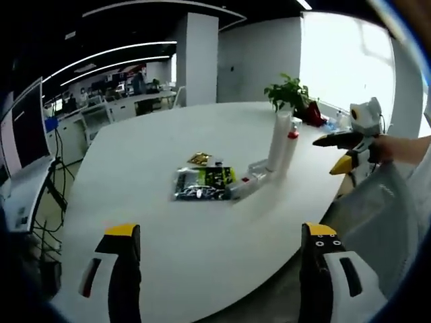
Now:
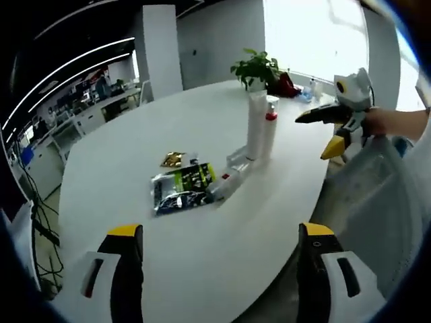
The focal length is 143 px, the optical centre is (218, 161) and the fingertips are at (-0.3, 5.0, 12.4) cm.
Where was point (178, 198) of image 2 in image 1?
[198, 190]
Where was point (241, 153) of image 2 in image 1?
[261, 164]
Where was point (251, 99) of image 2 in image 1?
[277, 117]
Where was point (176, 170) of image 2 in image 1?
[201, 167]
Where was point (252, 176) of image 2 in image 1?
[269, 185]
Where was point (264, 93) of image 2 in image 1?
[289, 113]
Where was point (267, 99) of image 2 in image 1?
[292, 119]
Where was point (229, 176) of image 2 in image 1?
[248, 180]
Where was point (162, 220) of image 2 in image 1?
[181, 205]
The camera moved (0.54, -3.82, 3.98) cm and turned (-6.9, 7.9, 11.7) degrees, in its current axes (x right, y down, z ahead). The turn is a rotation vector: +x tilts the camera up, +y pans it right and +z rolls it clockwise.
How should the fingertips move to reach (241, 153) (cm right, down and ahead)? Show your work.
Match in image 1: (261, 164)
Lens distortion: small
Corrected for the turn = (261, 164) rotated by (6.9, -7.9, -11.7) degrees = (239, 140)
Shift in y = 140 - 153 = -13 px
Pixels from centre = 140 - 161 = -21 px
Depth = (focal length * move down - pixels from centre * move ahead) / shift = (143 * (-3.82) - (-21) * 3.98) / (-13) = (-546.26 - (-83.58)) / (-13) = -462.68 / (-13) = 35.6 cm
Right of the camera = (x - centre x) * depth / focal length = (241 - 218) * 35.6 / 143 = 5.7 cm
Down from the camera = (y - centre y) * depth / focal length = (153 - 161) * 35.6 / 143 = -2.0 cm
From the fingertips = (right, down, depth) - fingertips = (5.7, -2.0, 35.6) - (-0.3, 5.0, 12.4) = (6.0, -7.0, 23.2) cm
Between the fingers? no
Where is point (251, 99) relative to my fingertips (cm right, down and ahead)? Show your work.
Match in image 1: (277, 117)
Lens distortion: small
Corrected for the turn = (277, 117) rotated by (6.9, -7.9, -11.7) degrees = (246, 90)
Shift in y = 90 - 99 = -9 px, too small to triangulate
Estimated depth ~ 23.8 cm
Right of the camera ~ 6.0 cm
Down from the camera ~ -11.2 cm
From the fingertips = (right, down, depth) - fingertips = (6.0, -11.2, 23.8) - (-0.3, 5.0, 12.4) = (6.3, -16.2, 11.4) cm
Between the fingers? no
